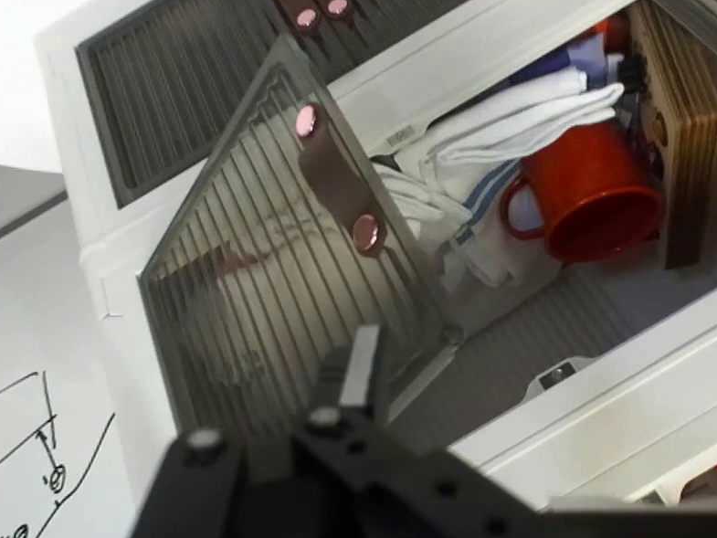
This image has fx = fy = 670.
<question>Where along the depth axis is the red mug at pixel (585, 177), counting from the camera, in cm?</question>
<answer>48 cm</answer>
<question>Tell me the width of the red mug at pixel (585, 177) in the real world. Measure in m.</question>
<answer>0.11 m</answer>
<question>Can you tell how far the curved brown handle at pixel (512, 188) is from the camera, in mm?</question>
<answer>518 mm</answer>
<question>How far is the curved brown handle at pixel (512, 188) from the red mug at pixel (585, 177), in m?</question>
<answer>0.06 m</answer>
